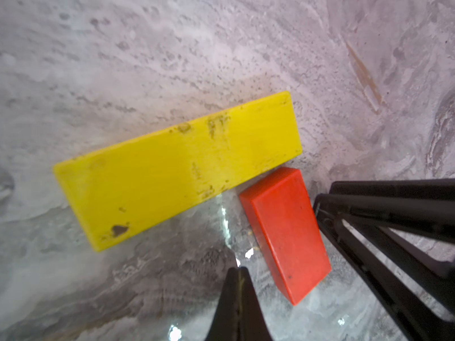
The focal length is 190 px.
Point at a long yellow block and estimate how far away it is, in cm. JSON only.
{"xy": [129, 185], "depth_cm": 6.2}
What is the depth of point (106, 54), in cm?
6.9
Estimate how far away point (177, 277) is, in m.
0.09
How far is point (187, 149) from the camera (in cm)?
6.9
